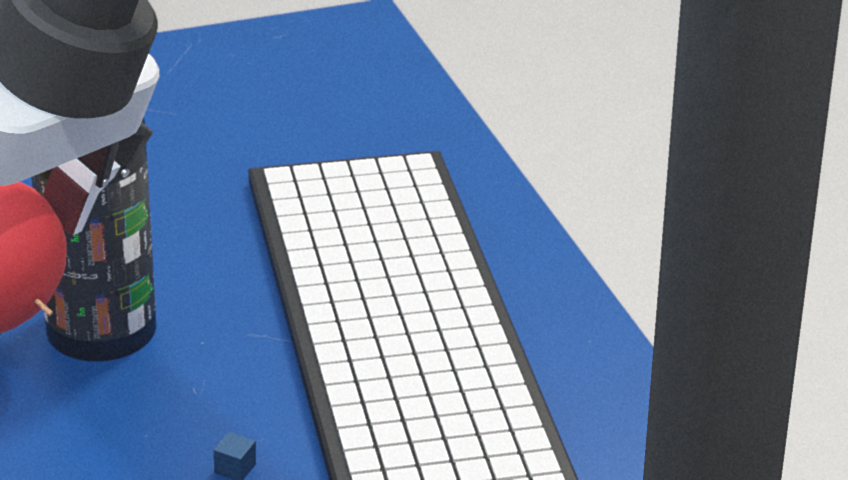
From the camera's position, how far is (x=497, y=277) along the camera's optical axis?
4.077ft

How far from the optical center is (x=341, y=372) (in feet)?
3.72

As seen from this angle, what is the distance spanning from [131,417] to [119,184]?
0.13 meters

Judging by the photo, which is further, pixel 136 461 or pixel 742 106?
pixel 136 461

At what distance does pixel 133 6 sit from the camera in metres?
0.87

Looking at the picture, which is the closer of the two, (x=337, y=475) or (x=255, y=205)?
(x=337, y=475)

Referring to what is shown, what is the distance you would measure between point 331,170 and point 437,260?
0.12 metres

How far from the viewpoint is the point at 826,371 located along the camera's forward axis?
2483 millimetres

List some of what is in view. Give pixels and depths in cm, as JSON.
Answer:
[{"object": "cube", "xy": [234, 456], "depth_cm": 107.2}]

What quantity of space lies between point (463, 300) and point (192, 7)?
2088 millimetres

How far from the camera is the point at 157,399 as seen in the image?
1.14 meters

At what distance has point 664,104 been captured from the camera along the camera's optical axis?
118.14 inches

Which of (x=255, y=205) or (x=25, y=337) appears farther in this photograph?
(x=255, y=205)

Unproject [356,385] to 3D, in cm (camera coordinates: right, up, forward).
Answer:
(-3.8, -8.2, 112.9)

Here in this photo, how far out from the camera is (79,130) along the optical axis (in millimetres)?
901

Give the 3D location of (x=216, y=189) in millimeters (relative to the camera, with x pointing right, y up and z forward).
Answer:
(-137, 33, 1313)

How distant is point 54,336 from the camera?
1.16m

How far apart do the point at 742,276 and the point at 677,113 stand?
0.05m
